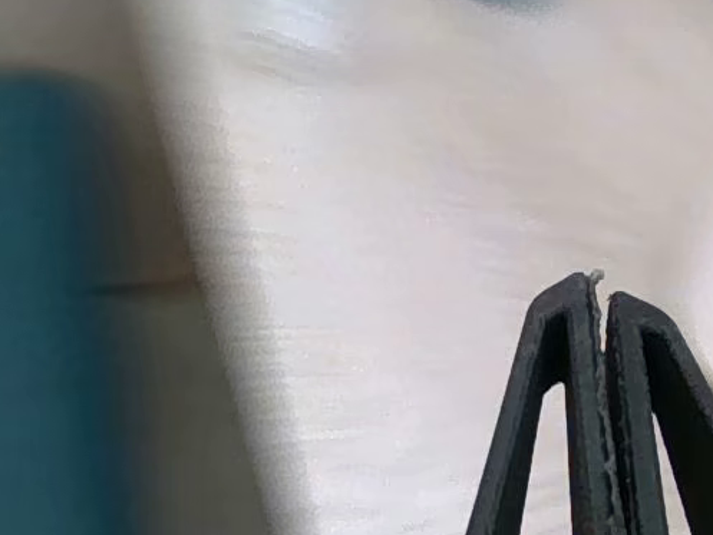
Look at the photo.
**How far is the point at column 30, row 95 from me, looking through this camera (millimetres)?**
Roughly 1364 millimetres.

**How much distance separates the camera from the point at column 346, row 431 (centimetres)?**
Roughly 56.5 centimetres.

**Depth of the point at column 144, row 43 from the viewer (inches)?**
Roughly 55.2 inches.

